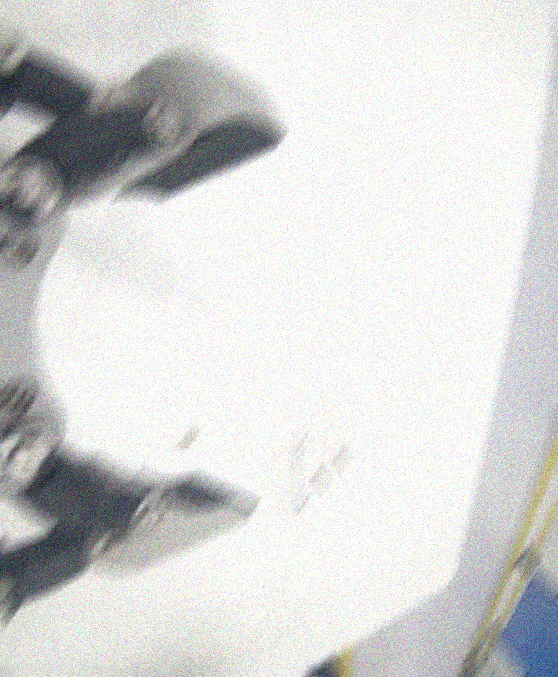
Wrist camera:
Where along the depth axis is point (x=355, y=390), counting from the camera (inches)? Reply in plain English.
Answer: Looks like 13.4 inches.
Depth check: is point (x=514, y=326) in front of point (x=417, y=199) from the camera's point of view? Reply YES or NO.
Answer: NO
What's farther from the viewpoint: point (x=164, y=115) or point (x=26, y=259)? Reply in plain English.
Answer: Point (x=164, y=115).
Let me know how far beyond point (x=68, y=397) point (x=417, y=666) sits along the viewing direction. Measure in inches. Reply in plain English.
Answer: Roughly 110.4 inches farther from the camera.
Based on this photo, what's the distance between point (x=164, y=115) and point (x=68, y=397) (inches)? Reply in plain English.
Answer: About 8.2 inches apart.
